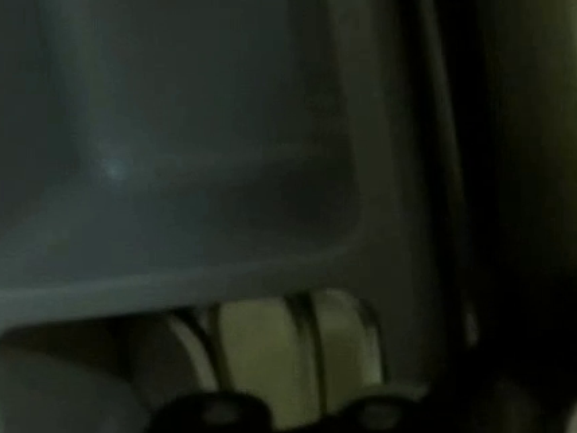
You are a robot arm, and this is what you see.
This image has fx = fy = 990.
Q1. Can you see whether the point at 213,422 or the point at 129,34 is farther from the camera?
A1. The point at 129,34

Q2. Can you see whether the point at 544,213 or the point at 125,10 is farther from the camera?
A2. The point at 125,10

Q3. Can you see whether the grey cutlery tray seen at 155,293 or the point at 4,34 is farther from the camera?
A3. The point at 4,34

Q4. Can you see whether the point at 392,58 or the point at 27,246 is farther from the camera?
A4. The point at 27,246

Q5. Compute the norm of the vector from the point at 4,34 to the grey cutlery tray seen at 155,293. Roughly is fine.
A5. ~5 cm

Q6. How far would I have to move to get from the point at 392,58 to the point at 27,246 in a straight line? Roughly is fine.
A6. ~6 cm

